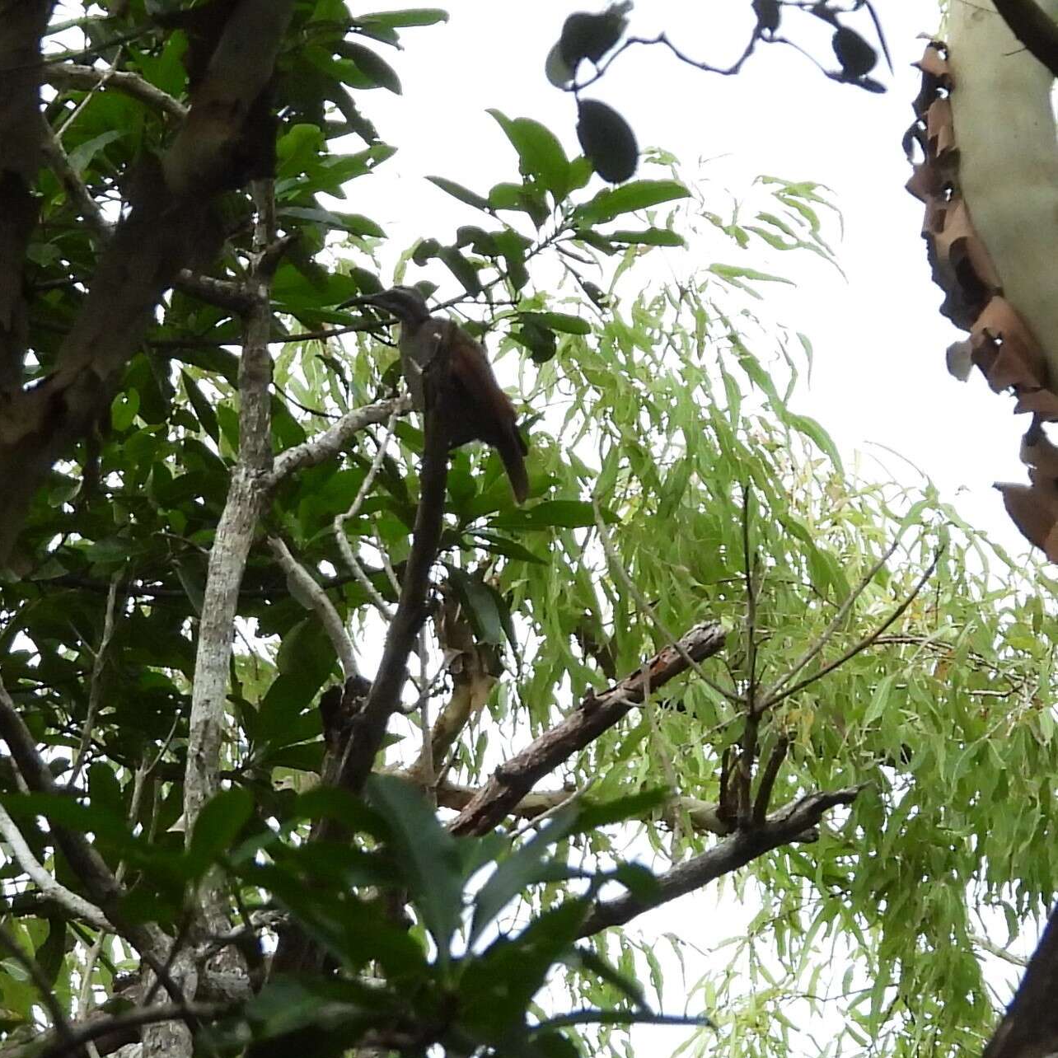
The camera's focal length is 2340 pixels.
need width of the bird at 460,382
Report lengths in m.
0.094 m
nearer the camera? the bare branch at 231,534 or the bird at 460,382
the bird
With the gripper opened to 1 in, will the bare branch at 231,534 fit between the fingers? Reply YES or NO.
NO
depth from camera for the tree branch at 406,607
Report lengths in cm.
248.7 cm
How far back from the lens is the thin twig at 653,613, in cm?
335.9 cm
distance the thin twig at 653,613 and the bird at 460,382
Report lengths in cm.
92.1 cm
